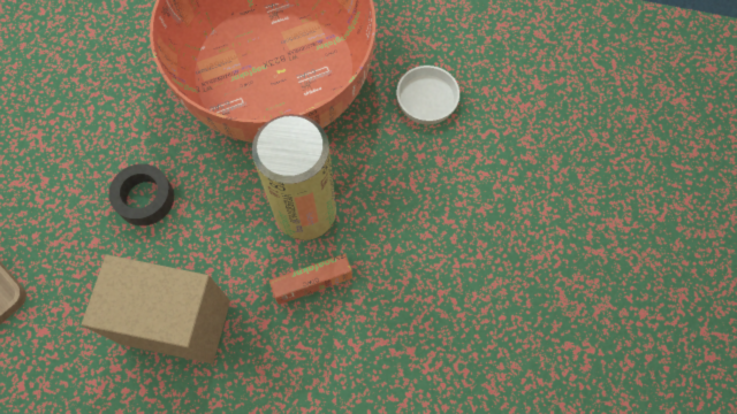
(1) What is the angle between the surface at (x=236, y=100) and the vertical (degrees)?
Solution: 90
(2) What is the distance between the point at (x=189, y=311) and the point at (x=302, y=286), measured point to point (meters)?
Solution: 0.099
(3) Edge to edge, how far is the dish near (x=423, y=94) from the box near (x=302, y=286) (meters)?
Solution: 0.143
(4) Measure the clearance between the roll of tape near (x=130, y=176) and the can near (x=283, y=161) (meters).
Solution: 0.089
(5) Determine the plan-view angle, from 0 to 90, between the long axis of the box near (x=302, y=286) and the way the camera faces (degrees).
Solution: 69
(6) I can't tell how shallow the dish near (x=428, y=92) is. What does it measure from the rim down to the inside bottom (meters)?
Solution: 0.011
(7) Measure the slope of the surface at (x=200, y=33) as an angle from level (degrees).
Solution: 56
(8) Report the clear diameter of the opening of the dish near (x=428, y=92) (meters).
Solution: 0.053
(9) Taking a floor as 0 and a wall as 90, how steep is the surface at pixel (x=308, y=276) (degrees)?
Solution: 0
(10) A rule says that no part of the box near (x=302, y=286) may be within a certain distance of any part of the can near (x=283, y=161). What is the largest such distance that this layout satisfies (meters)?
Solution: 0.027
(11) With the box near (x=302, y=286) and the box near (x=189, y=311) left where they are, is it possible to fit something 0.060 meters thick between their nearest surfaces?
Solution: nope
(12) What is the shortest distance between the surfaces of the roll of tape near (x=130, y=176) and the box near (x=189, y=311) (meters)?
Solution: 0.050
